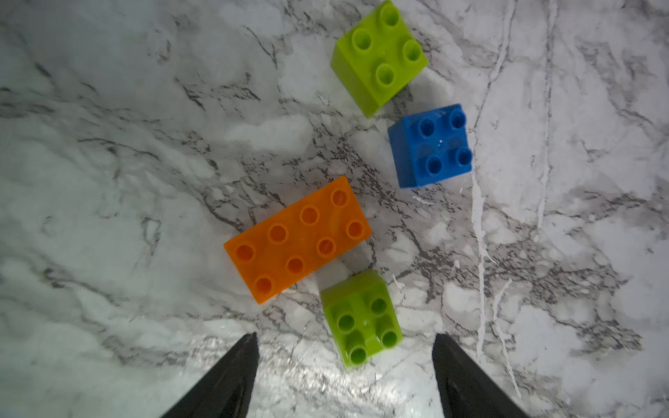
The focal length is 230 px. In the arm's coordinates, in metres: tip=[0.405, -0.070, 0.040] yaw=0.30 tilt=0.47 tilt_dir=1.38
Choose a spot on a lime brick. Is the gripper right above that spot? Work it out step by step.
Lime brick: at (362, 318)
Going straight down, the gripper lands at: (337, 332)
Gap right in the picture ≈ 0.012 m
Gap up in the picture ≈ 0.004 m
Picture right, in the arm's axes = (cos(yaw), sin(yaw)) = (cos(0.30), sin(0.30)) = (0.955, 0.296)
Picture up, in the arm's axes = (-sin(yaw), cos(yaw)) = (-0.296, 0.955)
Move = gap right * picture right + gap up * picture up = 0.012 * (0.955, 0.296) + 0.004 * (-0.296, 0.955) = (0.010, 0.007) m
Target = tip + move = (0.405, -0.070) + (0.010, 0.007) = (0.415, -0.063) m
Length of the move = sqrt(0.010^2 + 0.007^2) = 0.012 m
Lined up (within 0.02 m)? 0.012 < 0.02, so yes
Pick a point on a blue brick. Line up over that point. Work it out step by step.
Blue brick: at (431, 145)
Going straight down, the gripper lands at: (337, 332)
Gap right in the picture ≈ 0.045 m
Gap up in the picture ≈ 0.079 m
Picture right, in the arm's axes = (cos(yaw), sin(yaw)) = (cos(0.30), sin(0.30)) = (0.955, 0.296)
Picture up, in the arm's axes = (-sin(yaw), cos(yaw)) = (-0.296, 0.955)
Move = gap right * picture right + gap up * picture up = 0.045 * (0.955, 0.296) + 0.079 * (-0.296, 0.955) = (0.020, 0.089) m
Target = tip + move = (0.405, -0.070) + (0.020, 0.089) = (0.425, 0.019) m
Length of the move = sqrt(0.020^2 + 0.089^2) = 0.091 m
Already lined up (within 0.02 m)? 0.091 >= 0.02, so no
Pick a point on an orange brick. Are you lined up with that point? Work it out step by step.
Orange brick: at (296, 239)
Going straight down, the gripper lands at: (337, 332)
Gap right in the picture ≈ -0.016 m
Gap up in the picture ≈ 0.039 m
Picture right, in the arm's axes = (cos(yaw), sin(yaw)) = (cos(0.30), sin(0.30)) = (0.955, 0.296)
Picture up, in the arm's axes = (-sin(yaw), cos(yaw)) = (-0.296, 0.955)
Move = gap right * picture right + gap up * picture up = -0.016 * (0.955, 0.296) + 0.039 * (-0.296, 0.955) = (-0.027, 0.033) m
Target = tip + move = (0.405, -0.070) + (-0.027, 0.033) = (0.378, -0.037) m
Length of the move = sqrt((-0.027)^2 + 0.033^2) = 0.043 m
Lined up (within 0.02 m)? 0.043 >= 0.02, so no
